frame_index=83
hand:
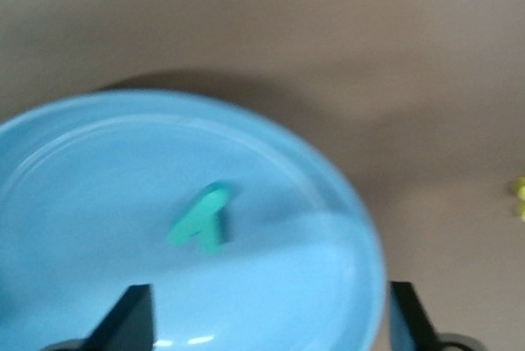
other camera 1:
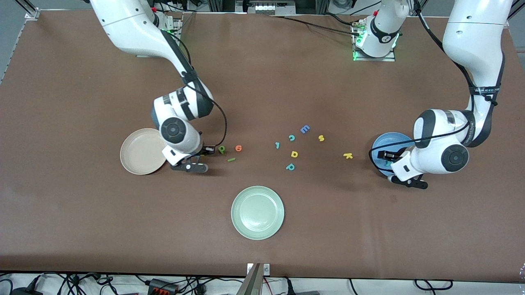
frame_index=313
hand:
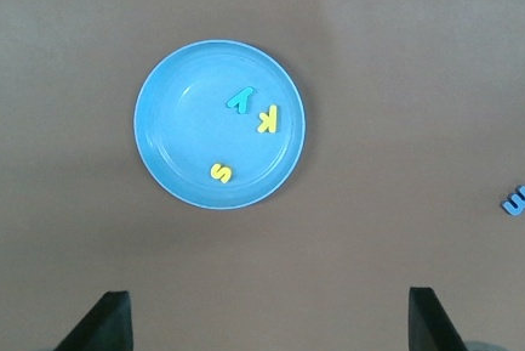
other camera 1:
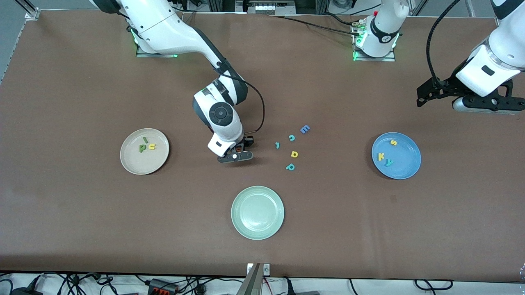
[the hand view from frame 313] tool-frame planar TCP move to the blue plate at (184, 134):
13.2 centimeters to the left, 1.1 centimeters up.
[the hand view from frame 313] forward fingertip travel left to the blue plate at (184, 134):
40.1 centimeters.
